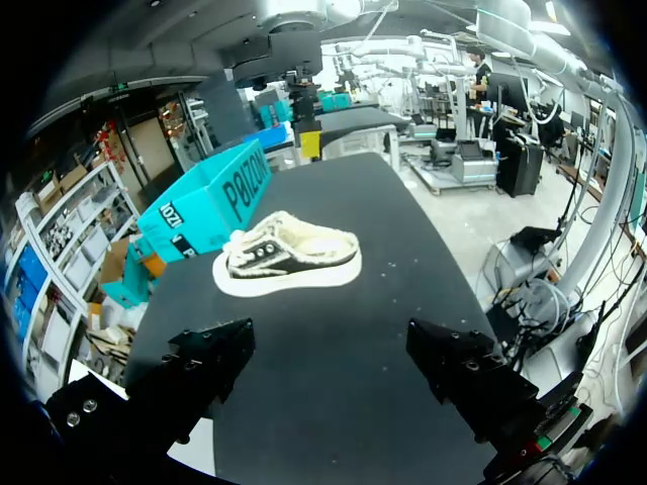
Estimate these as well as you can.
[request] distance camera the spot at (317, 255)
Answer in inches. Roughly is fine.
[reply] 13 in
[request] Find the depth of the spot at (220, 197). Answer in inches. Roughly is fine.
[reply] 16 in
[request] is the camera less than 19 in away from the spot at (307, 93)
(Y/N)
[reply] Y
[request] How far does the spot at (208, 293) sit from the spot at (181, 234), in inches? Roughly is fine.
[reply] 7 in
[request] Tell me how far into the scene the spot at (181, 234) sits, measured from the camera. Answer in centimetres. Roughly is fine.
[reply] 43 cm
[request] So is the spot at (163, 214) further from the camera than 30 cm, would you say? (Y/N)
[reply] Y
